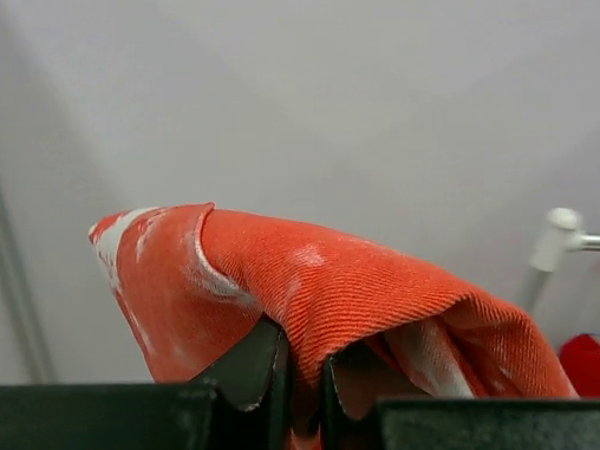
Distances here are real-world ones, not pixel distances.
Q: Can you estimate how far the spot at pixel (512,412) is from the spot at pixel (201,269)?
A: 12.4 centimetres
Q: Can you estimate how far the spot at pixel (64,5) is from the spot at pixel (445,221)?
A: 55.6 centimetres
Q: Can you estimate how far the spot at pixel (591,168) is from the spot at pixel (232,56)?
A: 52.0 centimetres
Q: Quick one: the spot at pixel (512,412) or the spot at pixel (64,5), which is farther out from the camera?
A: the spot at pixel (64,5)
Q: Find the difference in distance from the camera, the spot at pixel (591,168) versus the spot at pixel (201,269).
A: 50.7 centimetres
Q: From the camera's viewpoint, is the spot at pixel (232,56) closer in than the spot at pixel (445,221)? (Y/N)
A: Y
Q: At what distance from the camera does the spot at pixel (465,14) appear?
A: 56.4 centimetres
